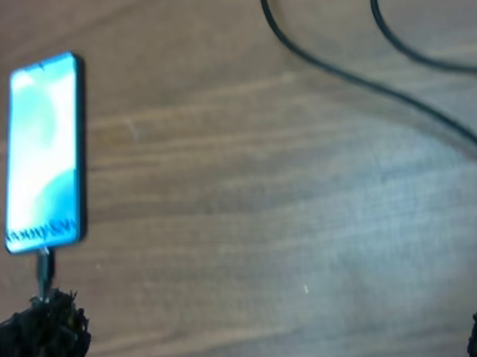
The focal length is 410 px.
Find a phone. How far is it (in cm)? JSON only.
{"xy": [45, 209], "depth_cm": 31.4}
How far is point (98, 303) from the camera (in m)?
0.29
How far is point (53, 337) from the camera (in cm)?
8.6
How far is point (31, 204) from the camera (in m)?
0.32
